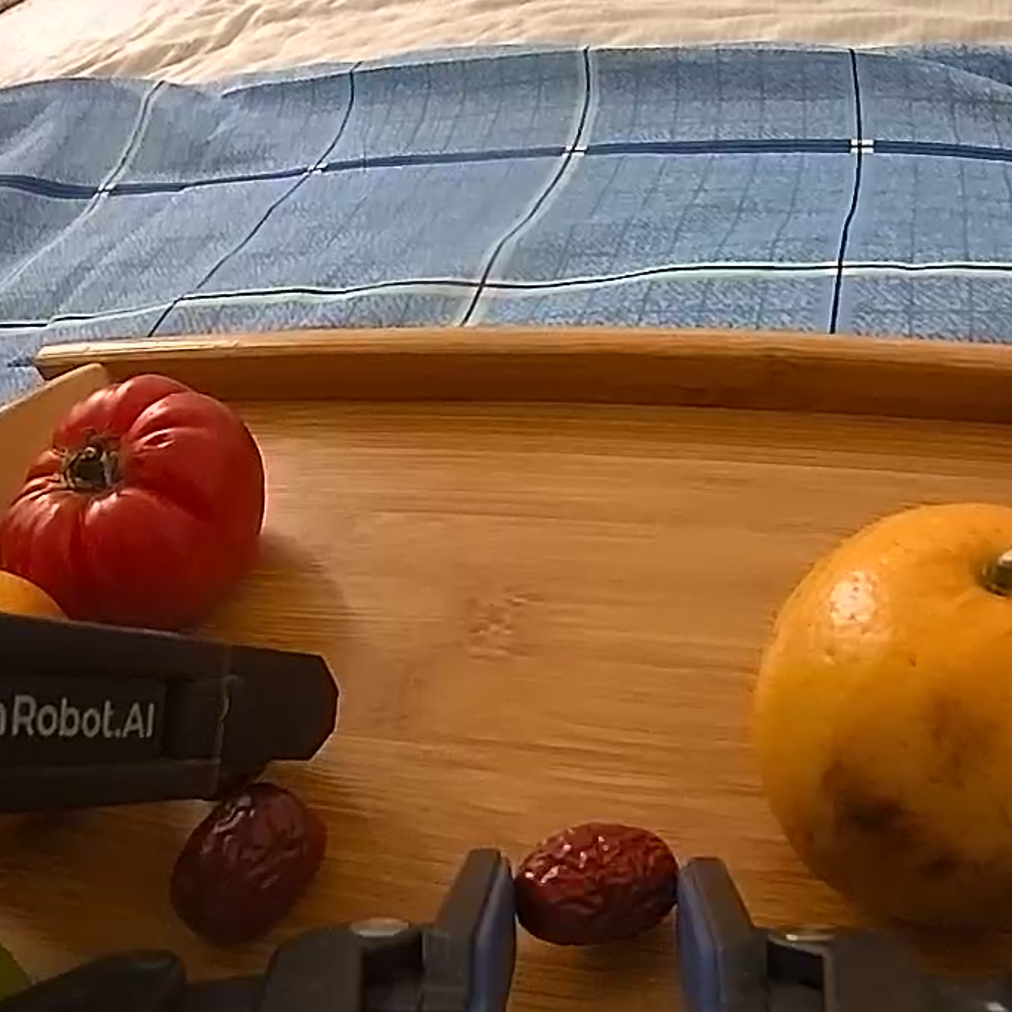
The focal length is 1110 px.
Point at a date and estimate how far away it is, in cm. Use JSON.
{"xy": [598, 883], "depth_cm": 15.7}
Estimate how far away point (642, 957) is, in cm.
17.4
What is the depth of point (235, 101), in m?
0.467
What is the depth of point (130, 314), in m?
0.353
